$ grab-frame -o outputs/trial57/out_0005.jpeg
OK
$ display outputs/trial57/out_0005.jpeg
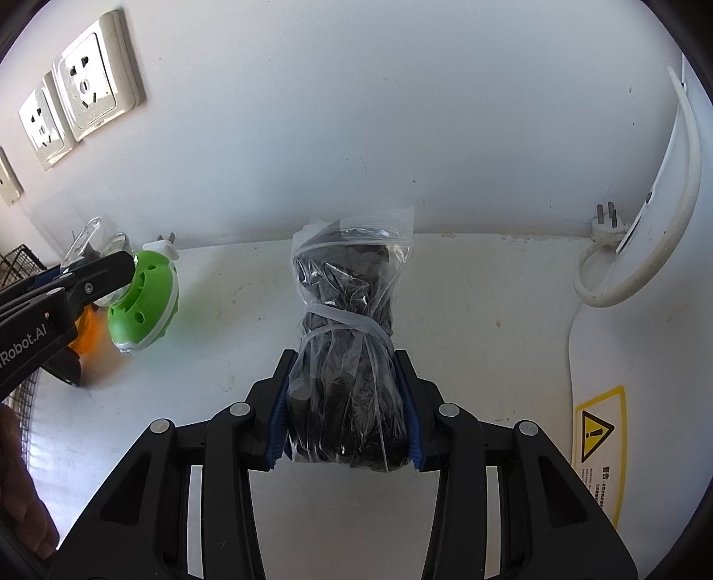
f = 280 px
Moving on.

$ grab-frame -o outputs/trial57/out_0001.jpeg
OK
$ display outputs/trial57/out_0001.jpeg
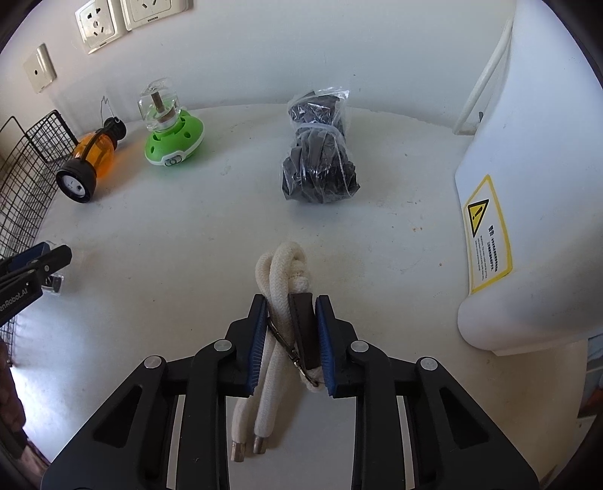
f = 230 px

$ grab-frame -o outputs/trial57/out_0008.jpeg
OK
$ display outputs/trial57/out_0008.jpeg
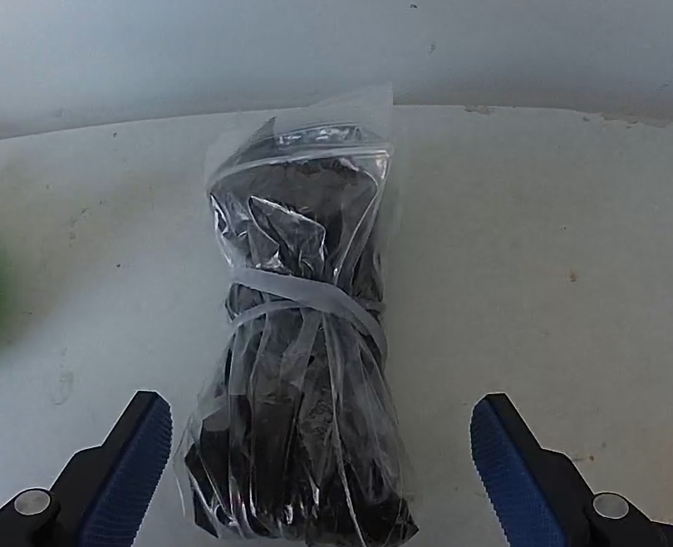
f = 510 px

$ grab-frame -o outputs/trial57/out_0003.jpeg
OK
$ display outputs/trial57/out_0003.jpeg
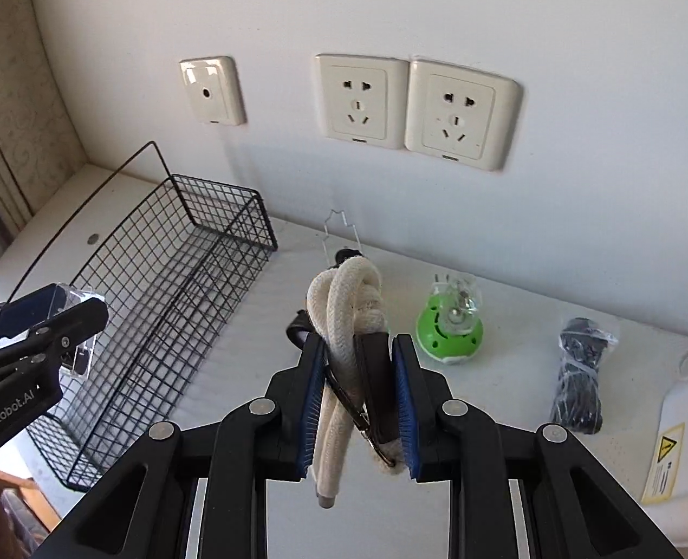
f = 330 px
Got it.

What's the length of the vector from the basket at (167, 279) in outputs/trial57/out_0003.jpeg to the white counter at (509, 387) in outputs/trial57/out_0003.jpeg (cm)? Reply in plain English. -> Approximately 40.7 centimeters.
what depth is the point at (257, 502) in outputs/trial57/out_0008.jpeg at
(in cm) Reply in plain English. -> It's about 9.4 centimeters away.
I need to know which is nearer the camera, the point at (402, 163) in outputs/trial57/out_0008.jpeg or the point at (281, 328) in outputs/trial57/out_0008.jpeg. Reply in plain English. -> I'd say the point at (281, 328) in outputs/trial57/out_0008.jpeg.
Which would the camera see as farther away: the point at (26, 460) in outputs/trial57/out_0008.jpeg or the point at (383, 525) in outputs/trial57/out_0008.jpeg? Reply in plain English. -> That's the point at (26, 460) in outputs/trial57/out_0008.jpeg.
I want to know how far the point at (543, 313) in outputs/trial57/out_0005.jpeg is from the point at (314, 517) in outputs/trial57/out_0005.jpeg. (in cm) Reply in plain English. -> Best guess: 18.4 centimeters.
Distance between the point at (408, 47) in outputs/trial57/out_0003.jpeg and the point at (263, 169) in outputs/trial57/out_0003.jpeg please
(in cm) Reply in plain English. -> roughly 23.2 centimeters
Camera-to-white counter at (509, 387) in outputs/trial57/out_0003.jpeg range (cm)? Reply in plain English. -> That's 27.6 centimeters.
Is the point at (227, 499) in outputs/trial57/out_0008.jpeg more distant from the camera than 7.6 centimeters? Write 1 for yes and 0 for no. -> 1
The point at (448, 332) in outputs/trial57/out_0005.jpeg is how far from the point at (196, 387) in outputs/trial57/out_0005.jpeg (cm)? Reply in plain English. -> Around 15.8 centimeters.
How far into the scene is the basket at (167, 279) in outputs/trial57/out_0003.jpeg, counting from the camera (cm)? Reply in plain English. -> Roughly 38.6 centimeters.
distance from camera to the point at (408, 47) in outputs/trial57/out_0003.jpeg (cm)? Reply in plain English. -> The camera is 20.5 centimeters from the point at (408, 47) in outputs/trial57/out_0003.jpeg.
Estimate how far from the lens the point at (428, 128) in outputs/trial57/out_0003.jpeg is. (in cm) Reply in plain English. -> It's about 24.7 centimeters away.
